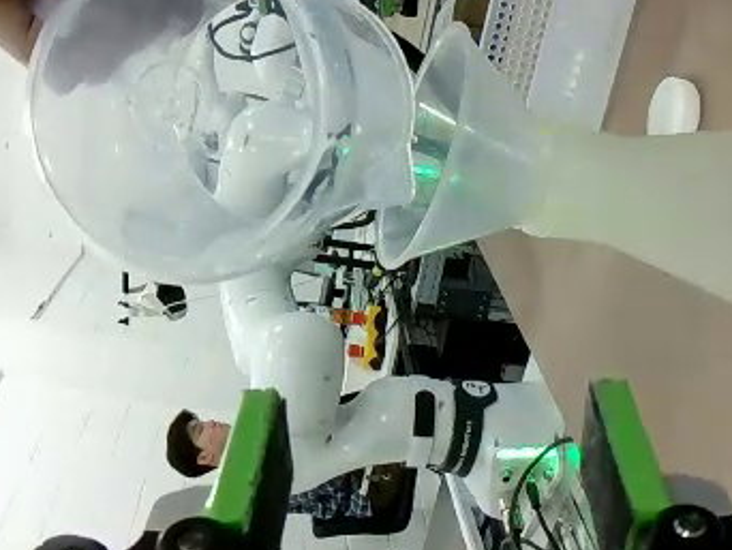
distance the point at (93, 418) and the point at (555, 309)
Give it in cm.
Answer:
337 cm
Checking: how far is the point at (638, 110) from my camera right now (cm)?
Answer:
58 cm
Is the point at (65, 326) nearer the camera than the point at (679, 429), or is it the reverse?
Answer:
The point at (679, 429)
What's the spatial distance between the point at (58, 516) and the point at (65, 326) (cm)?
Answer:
145 cm
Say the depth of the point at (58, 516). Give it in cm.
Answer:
303 cm
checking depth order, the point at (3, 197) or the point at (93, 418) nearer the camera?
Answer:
The point at (93, 418)
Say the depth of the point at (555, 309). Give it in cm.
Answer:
70 cm
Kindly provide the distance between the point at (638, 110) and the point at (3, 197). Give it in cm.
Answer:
458 cm
